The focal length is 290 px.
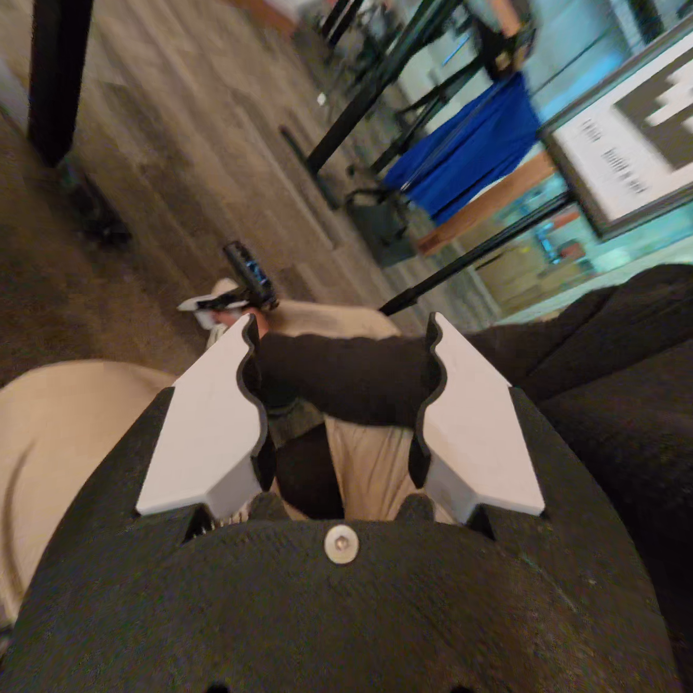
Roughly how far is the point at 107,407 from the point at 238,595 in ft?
0.87

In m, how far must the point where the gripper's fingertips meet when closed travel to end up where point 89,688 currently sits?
0.13

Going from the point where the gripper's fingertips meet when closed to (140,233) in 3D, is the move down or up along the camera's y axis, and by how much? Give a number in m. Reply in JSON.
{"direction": "up", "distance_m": 0.332}

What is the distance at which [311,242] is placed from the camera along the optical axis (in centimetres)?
152.2

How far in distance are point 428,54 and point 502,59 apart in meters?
5.10

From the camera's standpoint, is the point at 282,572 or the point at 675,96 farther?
the point at 675,96

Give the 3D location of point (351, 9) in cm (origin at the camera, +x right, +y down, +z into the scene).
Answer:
(4.9, -366.3, 316.1)

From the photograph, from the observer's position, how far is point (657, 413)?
0.616 feet

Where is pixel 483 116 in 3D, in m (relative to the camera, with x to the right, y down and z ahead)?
(0.690, -1.155, 1.461)

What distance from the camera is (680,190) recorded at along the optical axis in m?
0.36

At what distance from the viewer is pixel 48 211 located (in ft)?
2.43

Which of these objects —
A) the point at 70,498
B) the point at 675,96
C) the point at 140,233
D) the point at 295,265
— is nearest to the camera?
the point at 70,498

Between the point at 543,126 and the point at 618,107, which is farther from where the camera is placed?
the point at 543,126

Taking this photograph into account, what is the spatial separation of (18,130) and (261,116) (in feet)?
4.04

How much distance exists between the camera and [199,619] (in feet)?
0.14

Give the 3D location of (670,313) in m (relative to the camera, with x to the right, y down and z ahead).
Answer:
(0.262, -0.027, 0.235)

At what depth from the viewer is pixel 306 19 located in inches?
121.85

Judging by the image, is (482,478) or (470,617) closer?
(470,617)

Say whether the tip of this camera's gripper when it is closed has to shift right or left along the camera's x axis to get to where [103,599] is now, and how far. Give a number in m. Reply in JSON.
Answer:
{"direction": "left", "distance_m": 0.039}

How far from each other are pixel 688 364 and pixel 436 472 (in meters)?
0.26

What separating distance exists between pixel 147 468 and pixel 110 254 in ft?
3.29

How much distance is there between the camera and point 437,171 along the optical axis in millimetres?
1627

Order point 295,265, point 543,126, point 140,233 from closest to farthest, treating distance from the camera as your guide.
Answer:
point 543,126 → point 140,233 → point 295,265

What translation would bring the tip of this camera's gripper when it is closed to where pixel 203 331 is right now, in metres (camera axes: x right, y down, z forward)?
(-0.449, -0.034, 0.759)

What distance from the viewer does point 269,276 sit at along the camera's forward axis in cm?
120.9

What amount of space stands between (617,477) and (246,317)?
242 millimetres

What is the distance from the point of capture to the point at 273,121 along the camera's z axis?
1735 mm
